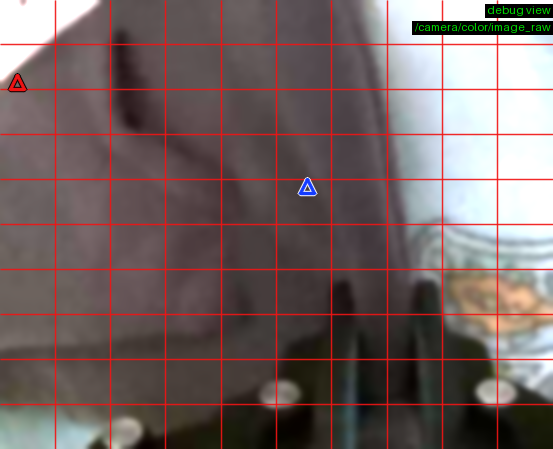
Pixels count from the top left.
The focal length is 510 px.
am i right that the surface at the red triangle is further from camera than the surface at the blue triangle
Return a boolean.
true

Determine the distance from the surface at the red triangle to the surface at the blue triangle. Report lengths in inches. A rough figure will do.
8 inches

